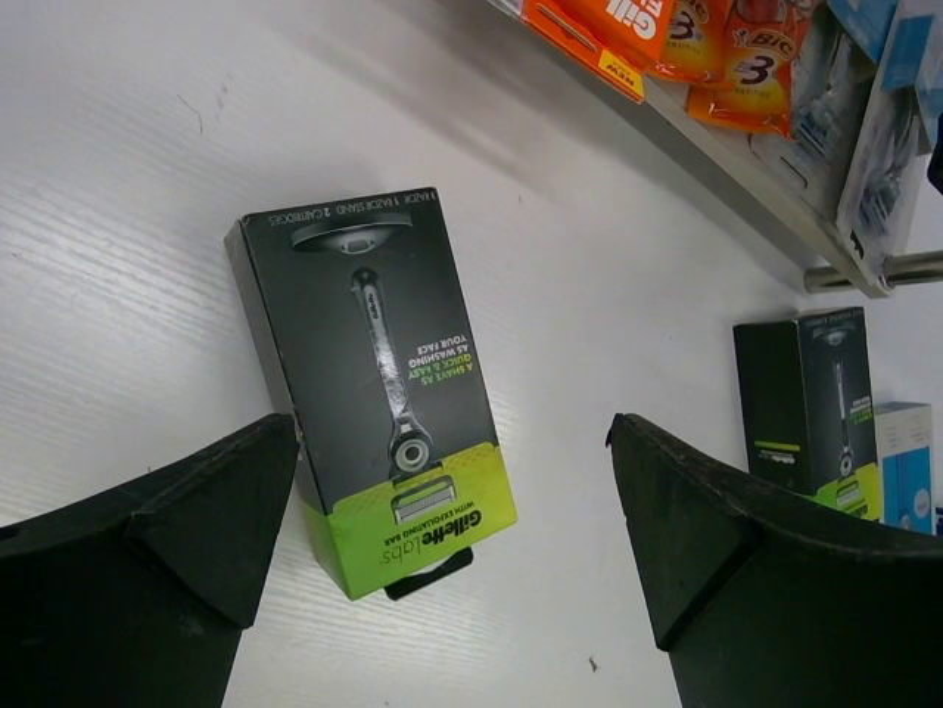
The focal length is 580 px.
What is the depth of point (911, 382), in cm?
61.1
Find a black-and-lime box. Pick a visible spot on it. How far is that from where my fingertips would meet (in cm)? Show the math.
Where the fingertips would meet: at (452, 425), depth: about 14.9 cm
Black-and-lime box: at (348, 283), depth: about 26.2 cm
Forward = object depth - fingertip depth = 26.2 - 14.9 = 11.3 cm
Right of the fingertips: about -5.2 cm
Down from the fingertips: about -5.2 cm
Total distance = sqrt(forward^2 + right^2 + down^2) = sqrt(11.3^2 + (-5.2)^2 + (-5.2)^2) = 13.5 cm
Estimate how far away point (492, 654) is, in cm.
36.1
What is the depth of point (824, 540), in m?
0.067
